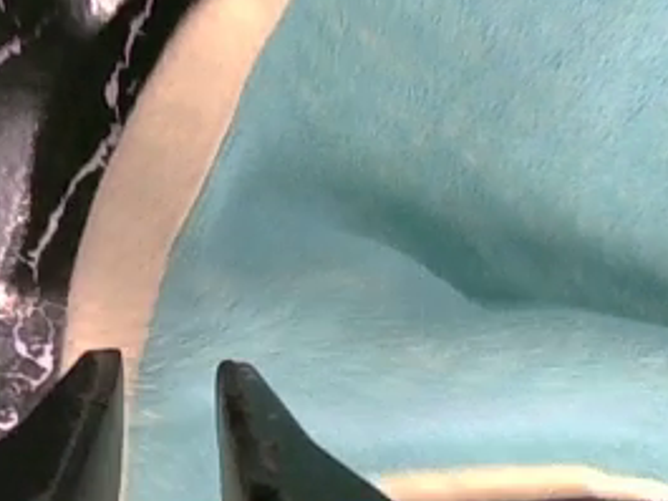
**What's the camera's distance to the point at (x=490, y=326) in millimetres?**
259 mm, roughly.

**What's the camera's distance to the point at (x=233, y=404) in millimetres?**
119 mm, roughly.

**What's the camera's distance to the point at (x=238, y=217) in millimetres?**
214 mm, roughly.

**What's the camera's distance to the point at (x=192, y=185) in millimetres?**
205 mm, roughly.

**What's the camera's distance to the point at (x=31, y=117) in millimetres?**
183 mm, roughly.

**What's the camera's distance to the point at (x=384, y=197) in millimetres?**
229 mm, roughly.

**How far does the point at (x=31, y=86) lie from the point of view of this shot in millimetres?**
The point at (x=31, y=86) sits about 180 mm away.

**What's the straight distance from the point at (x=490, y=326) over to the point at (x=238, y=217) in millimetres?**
Approximately 79 mm.

